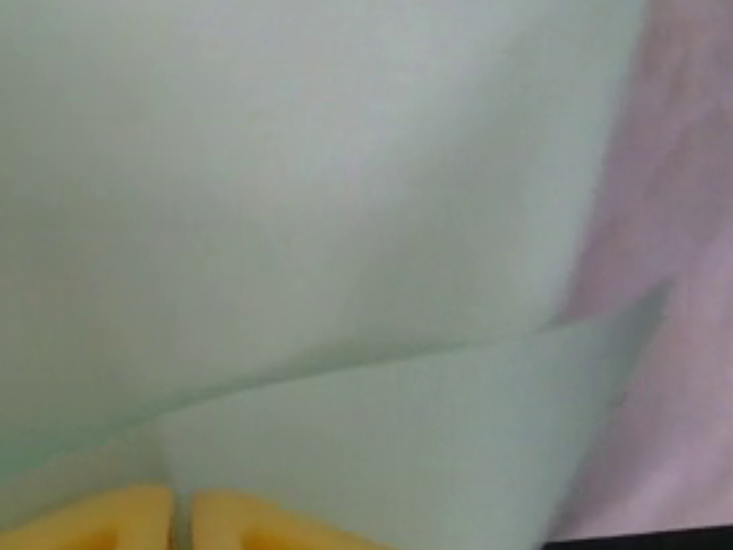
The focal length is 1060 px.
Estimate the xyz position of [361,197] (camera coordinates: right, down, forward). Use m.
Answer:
(-0.001, -0.009, 0.129)

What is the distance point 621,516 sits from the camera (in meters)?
0.200

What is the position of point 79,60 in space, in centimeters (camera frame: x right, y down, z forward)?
(-2.7, -2.0, 9.5)

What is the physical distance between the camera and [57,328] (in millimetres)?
100

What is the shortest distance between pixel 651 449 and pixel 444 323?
0.238 ft

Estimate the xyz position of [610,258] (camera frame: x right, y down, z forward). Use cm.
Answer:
(3.8, -0.3, 17.7)

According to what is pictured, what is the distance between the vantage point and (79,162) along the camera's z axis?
9.7cm

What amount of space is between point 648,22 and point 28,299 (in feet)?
0.367

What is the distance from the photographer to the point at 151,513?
85mm

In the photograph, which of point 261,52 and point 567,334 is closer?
point 261,52

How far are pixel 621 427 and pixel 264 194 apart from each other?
0.099 metres

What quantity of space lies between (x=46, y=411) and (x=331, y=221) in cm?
4.1

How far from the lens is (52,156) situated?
9.5cm

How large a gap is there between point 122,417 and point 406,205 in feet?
0.152

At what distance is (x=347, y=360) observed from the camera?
0.135m

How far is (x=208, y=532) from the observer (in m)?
0.082

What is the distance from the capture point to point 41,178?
0.095 m

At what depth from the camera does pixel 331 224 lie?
0.413 feet

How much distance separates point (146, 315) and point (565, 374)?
83 mm
